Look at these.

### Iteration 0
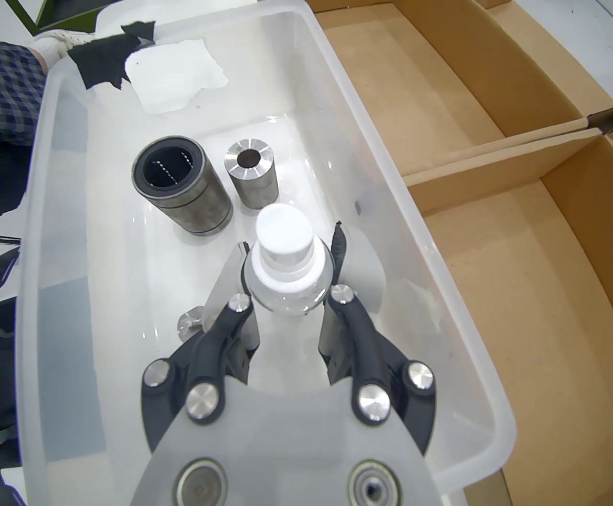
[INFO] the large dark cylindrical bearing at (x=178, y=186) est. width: 5 centimeters
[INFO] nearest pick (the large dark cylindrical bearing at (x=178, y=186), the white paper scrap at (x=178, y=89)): the large dark cylindrical bearing

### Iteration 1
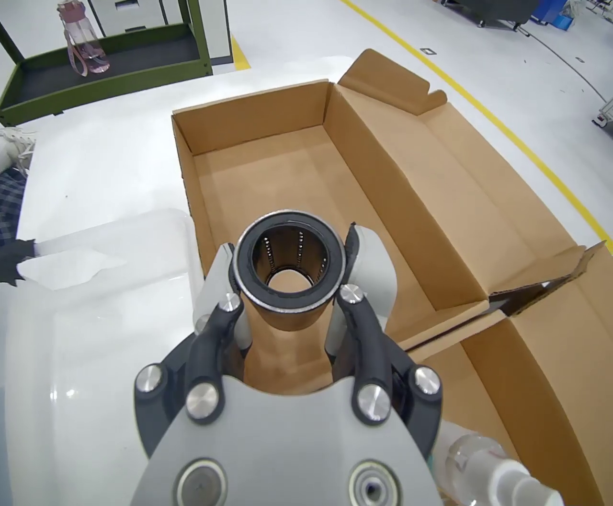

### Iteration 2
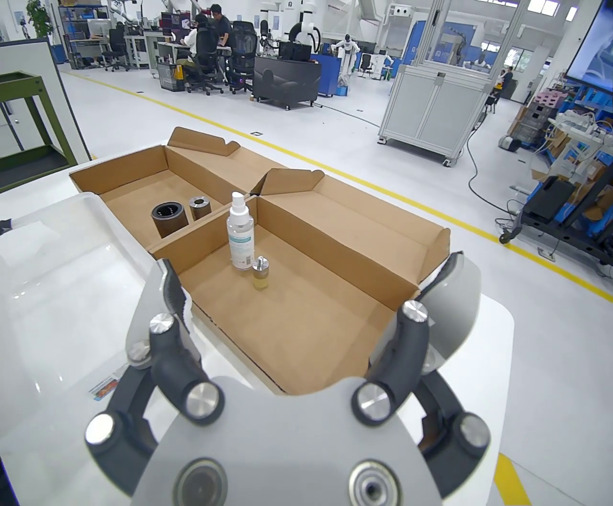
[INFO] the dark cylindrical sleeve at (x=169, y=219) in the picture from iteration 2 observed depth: 37 centimeters
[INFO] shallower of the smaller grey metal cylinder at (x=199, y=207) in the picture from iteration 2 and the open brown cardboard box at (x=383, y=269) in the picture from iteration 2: the open brown cardboard box
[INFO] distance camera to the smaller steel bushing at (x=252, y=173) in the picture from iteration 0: 17 centimeters
